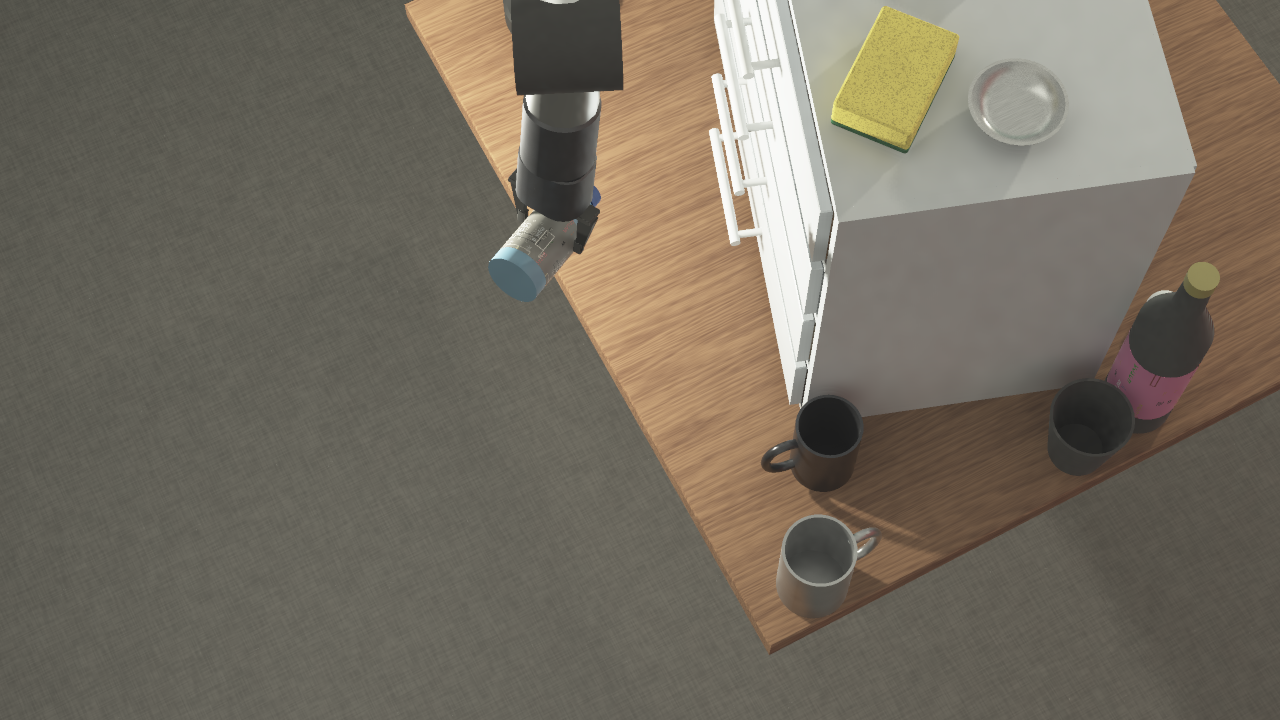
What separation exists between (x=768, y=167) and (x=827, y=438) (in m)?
0.301

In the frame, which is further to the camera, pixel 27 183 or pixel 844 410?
pixel 27 183

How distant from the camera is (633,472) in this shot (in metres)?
3.126

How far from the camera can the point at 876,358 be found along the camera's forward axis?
2066 mm

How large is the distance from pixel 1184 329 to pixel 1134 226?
170 millimetres

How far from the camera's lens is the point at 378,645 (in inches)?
118.94

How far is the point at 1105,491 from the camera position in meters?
3.109

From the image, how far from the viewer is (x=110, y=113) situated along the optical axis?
3.381 meters

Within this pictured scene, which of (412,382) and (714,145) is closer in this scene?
(714,145)

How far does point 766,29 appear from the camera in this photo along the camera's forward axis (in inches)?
77.46

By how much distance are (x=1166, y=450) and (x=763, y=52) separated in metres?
1.379

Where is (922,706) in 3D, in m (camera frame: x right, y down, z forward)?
(0.404, 0.495, 2.980)

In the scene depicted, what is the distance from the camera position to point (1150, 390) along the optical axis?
6.873 ft

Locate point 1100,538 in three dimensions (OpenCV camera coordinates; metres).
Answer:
(0.680, 0.264, 3.079)

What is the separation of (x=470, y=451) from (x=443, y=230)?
378 millimetres

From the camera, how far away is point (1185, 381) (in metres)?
2.084

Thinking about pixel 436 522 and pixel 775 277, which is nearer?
pixel 775 277

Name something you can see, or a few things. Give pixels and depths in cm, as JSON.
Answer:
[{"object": "bottle", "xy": [534, 254], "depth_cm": 184.3}, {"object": "cup", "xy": [1088, 425], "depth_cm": 219.4}]
